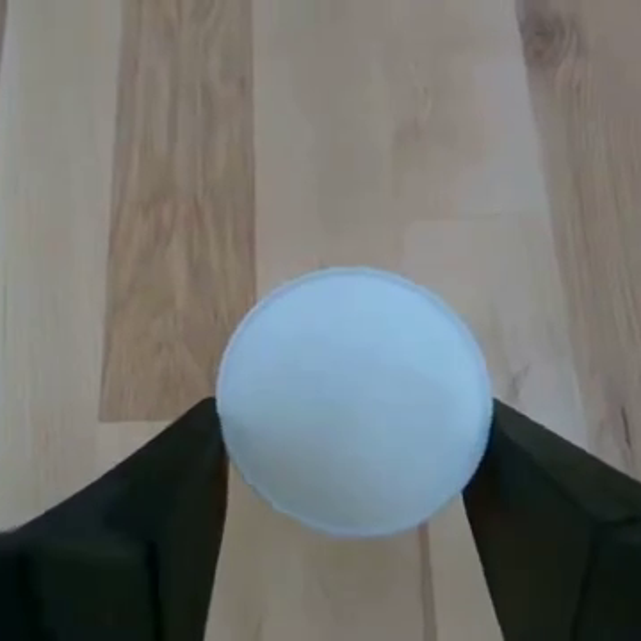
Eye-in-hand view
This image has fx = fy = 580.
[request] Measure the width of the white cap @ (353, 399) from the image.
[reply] 0.044 meters
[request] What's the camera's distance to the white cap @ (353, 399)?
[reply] 0.093 meters
